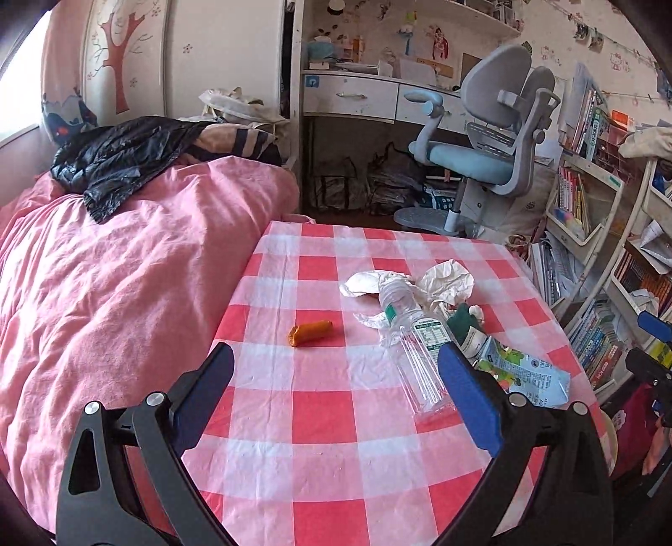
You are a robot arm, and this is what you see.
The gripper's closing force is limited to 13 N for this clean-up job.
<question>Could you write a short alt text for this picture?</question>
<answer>A gripper reaches over a checked tablecloth holding a bottle and some litter, in a cluttered bedroom with a pink bed and a desk chair.</answer>
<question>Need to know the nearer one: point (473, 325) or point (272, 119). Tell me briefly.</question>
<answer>It's point (473, 325).</answer>
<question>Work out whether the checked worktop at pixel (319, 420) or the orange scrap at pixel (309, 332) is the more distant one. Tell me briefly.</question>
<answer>It would be the orange scrap.</answer>
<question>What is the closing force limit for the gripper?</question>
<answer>13 N</answer>
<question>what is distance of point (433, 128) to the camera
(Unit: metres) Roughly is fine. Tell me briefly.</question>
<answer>The depth is 0.68 metres.</answer>
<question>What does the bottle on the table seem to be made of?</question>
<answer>It looks like it's made of clear plastic.</answer>
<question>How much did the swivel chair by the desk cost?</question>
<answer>The photo doesn't show a price for the chair, so I can't tell.</answer>
